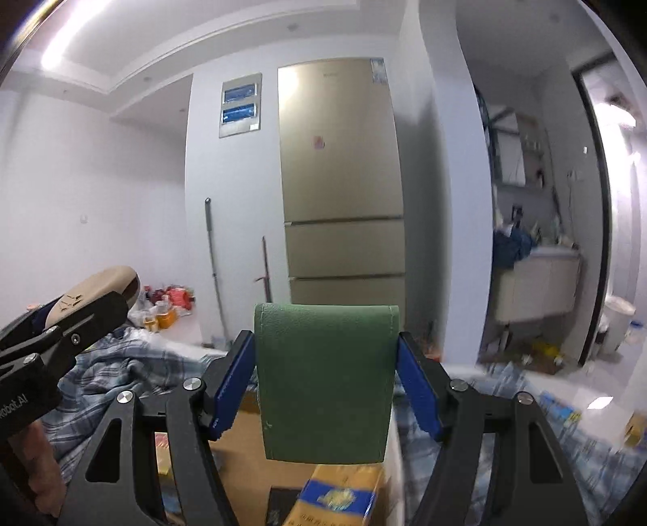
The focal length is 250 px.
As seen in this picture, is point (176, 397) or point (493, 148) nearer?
point (176, 397)

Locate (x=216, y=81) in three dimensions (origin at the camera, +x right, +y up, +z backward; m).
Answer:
(-0.845, 1.502, -1.417)

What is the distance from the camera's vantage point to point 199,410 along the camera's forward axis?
0.215 feet

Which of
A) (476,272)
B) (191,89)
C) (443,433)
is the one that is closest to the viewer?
(443,433)

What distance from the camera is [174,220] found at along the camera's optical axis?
2984 mm

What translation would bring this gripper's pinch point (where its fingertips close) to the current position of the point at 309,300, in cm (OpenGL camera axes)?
(-6.1, -9.9, -99.3)

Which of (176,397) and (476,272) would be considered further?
(476,272)

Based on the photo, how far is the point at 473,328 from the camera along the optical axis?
1.125 m

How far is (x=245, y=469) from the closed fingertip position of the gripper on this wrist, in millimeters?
182

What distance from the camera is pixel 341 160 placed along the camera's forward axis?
3.241 ft

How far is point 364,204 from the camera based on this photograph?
3.324 feet

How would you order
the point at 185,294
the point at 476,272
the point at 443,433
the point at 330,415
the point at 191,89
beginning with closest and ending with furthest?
the point at 443,433, the point at 330,415, the point at 476,272, the point at 191,89, the point at 185,294

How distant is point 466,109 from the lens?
2.982 ft

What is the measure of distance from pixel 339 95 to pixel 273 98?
2.527 feet

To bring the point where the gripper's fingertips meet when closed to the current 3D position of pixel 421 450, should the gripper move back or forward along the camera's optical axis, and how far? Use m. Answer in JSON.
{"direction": "forward", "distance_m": 0.063}

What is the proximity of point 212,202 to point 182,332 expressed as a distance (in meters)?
1.396

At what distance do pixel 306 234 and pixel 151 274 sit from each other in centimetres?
262.6

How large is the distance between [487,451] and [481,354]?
5.671 ft

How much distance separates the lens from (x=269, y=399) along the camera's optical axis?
11.0 cm

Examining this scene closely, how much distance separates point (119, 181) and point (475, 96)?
331.2 centimetres

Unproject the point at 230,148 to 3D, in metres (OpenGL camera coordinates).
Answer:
(-0.650, 0.862, -1.520)

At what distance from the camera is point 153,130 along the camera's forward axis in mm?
2328

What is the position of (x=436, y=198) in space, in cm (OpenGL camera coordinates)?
(62.7, 39.9, -123.1)

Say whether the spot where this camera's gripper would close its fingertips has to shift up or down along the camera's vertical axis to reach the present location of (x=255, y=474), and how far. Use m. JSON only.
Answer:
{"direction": "down", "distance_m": 0.159}

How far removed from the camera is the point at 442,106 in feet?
3.051

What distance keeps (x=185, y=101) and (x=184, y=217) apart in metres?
1.705
